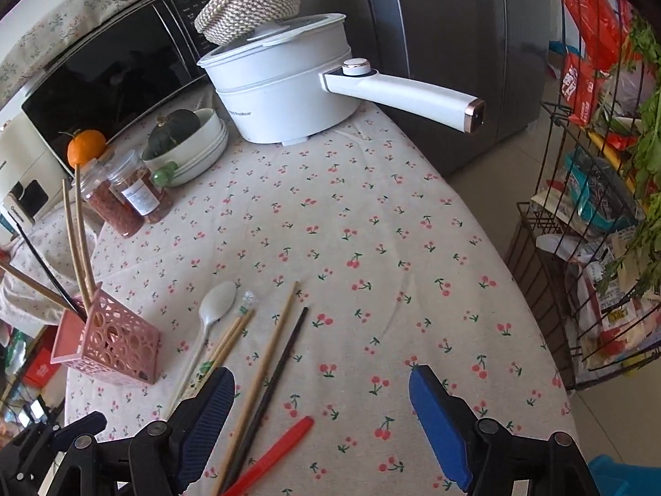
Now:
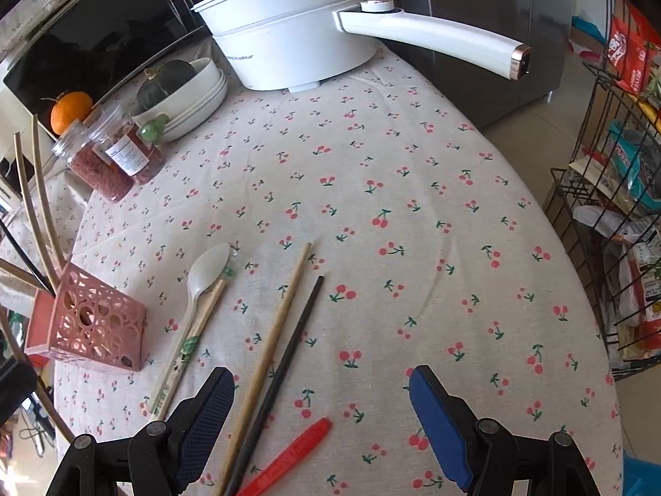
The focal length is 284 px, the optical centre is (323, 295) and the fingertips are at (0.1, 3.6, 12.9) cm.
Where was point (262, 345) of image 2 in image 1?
[258, 361]
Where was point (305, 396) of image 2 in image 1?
[293, 400]
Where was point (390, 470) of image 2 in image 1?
[360, 458]
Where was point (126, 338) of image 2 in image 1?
[143, 356]
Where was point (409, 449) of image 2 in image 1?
[375, 440]
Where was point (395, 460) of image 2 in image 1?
[363, 449]
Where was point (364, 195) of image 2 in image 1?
[341, 241]
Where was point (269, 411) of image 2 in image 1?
[263, 413]
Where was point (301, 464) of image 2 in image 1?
[289, 454]
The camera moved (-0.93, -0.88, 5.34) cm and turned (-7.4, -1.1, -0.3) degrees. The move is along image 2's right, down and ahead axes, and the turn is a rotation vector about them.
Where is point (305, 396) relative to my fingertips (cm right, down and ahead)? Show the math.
Match in image 1: (293, 400)
Lens distortion: small
Without the rotation = (293, 400) rotated by (7.4, 1.1, 0.3) degrees = (299, 360)
Disparity in y = 360 - 396 = -36 px
Pixels from centre = 360 - 295 = 65 px
Depth = (focal length · move down - pixels from centre · move ahead) / disparity = (284 · (-0.88) - 65 · 5.34) / (-36) = (-249.92 - 347.1) / (-36) = -597.02 / (-36) = 16.6 cm
Right of the camera ≈ -1.1 cm
Down from the camera ≈ 6.1 cm
From the fingertips = (right, down, depth) - fingertips = (-1.1, 6.1, 16.6) - (0.1, 3.6, 12.9) = (-1.2, 2.5, 3.7) cm
Between the fingers? no
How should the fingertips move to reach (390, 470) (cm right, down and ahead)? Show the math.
Match in image 1: (360, 458)
Lens distortion: too large to triangulate
Depth ≈ 13.9 cm
Right of the camera ≈ 3.9 cm
Down from the camera ≈ 10.2 cm
From the fingertips = (right, down, depth) - fingertips = (3.9, 10.2, 13.9) - (0.1, 3.6, 12.9) = (3.8, 6.6, 1.0) cm
Between the fingers? no
